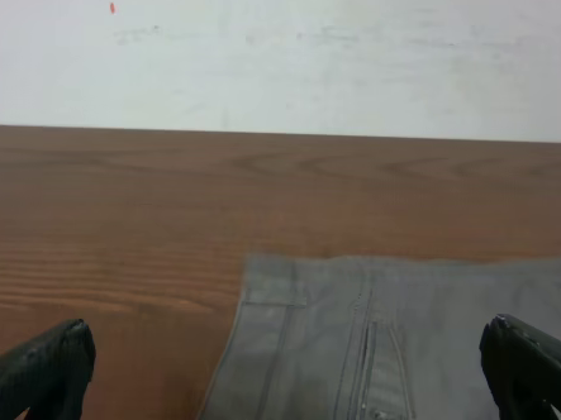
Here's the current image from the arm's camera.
The grey garment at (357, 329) sits 306mm from the camera.
For alignment with the grey garment, the direction of travel is right.
